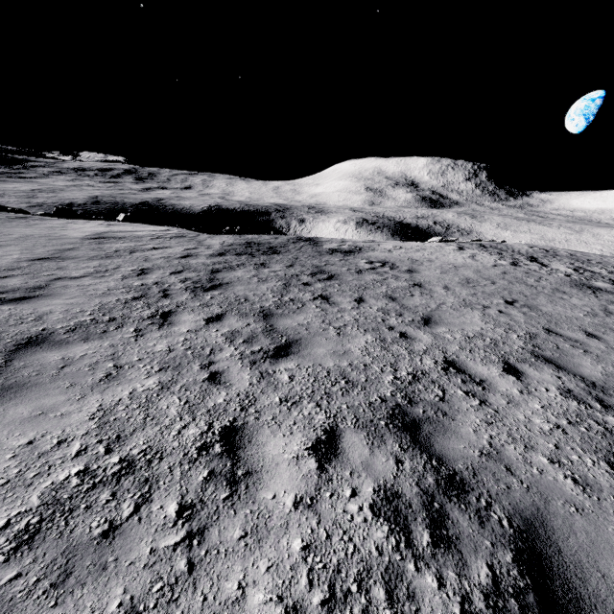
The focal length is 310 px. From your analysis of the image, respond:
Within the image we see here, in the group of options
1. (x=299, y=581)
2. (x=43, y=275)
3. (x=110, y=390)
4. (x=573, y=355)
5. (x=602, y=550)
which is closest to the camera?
(x=299, y=581)

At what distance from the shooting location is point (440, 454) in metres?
3.42

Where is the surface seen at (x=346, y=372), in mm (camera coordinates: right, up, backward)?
(640, -1056, -4934)

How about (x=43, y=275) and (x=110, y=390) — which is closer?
(x=110, y=390)

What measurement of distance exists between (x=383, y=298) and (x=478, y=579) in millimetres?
7285

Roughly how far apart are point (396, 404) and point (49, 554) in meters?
3.72

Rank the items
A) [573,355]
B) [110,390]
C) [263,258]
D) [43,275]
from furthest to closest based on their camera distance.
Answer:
[263,258], [43,275], [573,355], [110,390]

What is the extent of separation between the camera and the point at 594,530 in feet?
9.01

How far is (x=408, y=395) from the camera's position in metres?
4.51

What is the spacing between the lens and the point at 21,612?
1.81 metres

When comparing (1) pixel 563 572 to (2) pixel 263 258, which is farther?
(2) pixel 263 258

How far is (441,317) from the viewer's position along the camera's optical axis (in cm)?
802

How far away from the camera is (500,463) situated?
3.40 meters

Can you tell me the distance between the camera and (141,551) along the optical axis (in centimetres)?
219

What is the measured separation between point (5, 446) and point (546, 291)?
15.1m

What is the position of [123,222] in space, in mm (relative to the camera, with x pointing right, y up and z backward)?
(-13025, 6020, -21766)

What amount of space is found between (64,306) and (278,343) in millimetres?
4657

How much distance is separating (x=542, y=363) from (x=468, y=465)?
12.6 ft

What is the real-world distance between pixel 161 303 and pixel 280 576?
20.7ft

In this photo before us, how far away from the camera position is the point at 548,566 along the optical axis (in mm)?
2375

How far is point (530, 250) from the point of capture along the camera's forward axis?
2397cm

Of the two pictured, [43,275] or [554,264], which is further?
[554,264]

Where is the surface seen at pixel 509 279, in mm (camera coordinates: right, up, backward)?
(8711, 1174, -13180)
